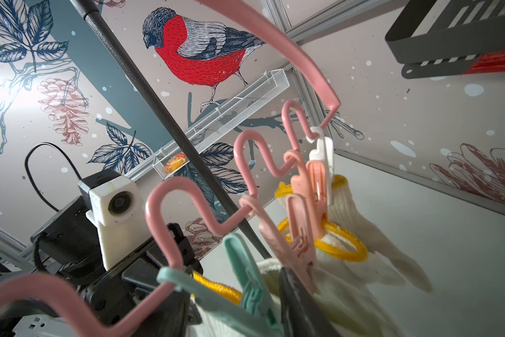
lateral move to align with the teal clothespin near <252, 317>: 0.9 cm right
